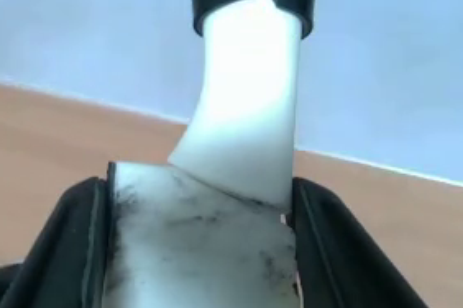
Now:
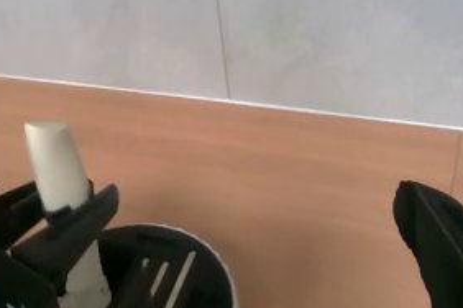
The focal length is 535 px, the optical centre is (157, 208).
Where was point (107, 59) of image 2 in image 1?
[64, 61]
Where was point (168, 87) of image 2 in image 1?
[125, 98]
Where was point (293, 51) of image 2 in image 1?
hidden
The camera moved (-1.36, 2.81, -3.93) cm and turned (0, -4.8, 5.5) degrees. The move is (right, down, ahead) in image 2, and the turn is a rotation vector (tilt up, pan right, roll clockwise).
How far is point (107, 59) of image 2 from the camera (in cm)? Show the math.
Same point in image 1: (64, 61)
Lens distortion: small
Without the rotation = (64, 61) rotated by (0, 4.8, -5.5) degrees = (96, 70)
Shift in x = 96 - 107 = -11 px
Pixels from centre = 96 - 157 = -61 px
Depth = (focal length × move right - pixels from centre × move ahead) / shift = (535 × (-1.36) - (-61) × (-3.93)) / (-11) = (-727.6 - 239.73) / (-11) = -967.33 / (-11) = 87.9 cm
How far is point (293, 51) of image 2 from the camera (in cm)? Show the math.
Same point in image 1: hidden, so can't triangulate
Depth ≈ 71.4 cm
